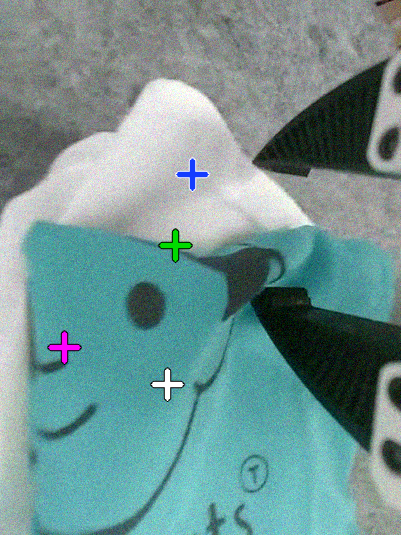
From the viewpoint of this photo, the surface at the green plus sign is 0.103 meters away.
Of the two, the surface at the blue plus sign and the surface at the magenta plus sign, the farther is the surface at the blue plus sign.
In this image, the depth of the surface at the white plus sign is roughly 0.092 meters.
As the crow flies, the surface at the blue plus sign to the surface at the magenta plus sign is 0.060 meters.
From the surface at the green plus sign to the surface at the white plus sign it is 0.036 meters.
